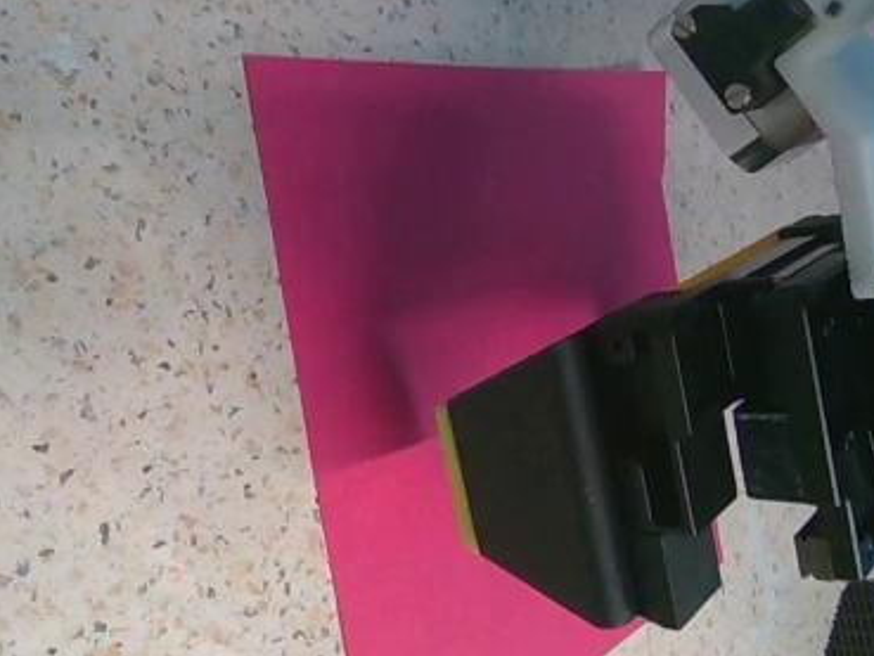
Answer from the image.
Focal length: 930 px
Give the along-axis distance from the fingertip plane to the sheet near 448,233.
Around 0.174 m.

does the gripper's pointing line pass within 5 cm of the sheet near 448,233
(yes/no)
Yes.

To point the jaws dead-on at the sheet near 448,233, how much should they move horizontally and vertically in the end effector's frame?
0.016 m to the right and 0.036 m down.

